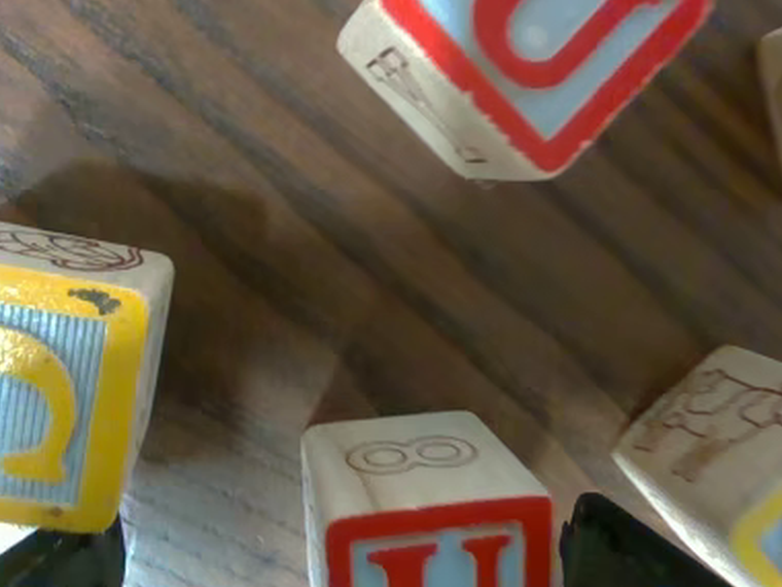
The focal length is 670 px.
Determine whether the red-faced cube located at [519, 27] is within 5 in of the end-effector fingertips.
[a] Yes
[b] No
a
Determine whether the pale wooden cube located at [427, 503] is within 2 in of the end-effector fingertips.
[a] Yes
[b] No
a
